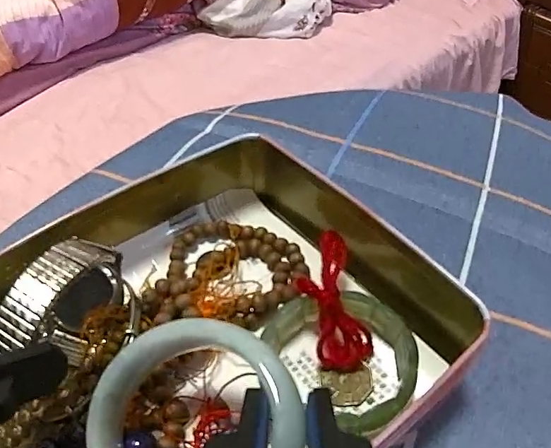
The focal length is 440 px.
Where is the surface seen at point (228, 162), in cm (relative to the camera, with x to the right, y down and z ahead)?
(-2.4, -3.1, 21.9)

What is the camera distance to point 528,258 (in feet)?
0.68

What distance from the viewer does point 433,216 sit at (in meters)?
0.23

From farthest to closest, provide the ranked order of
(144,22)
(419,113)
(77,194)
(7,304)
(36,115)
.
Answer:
(144,22), (36,115), (419,113), (77,194), (7,304)

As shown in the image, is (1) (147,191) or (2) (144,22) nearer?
(1) (147,191)

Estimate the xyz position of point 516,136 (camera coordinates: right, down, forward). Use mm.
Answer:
(175, -70, 281)

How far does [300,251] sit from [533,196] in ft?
0.52

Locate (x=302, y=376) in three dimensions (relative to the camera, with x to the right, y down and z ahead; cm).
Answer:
(1.1, 6.0, 16.5)

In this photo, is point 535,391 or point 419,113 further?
point 419,113

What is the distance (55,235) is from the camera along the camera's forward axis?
0.17 meters

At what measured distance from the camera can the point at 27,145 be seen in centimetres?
59.9

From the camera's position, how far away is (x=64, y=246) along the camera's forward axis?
0.14m

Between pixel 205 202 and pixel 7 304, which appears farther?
pixel 205 202

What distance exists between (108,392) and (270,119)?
22.0cm

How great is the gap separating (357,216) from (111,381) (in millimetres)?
116

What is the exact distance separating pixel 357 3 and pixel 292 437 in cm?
108.3

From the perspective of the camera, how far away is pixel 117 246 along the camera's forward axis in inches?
7.99

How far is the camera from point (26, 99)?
2.393 ft

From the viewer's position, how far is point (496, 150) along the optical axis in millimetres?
269

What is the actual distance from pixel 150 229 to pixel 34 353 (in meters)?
0.11

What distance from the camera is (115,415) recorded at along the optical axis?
12.2 cm

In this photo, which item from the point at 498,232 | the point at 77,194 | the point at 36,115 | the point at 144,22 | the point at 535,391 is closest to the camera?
the point at 535,391

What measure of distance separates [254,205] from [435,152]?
125mm
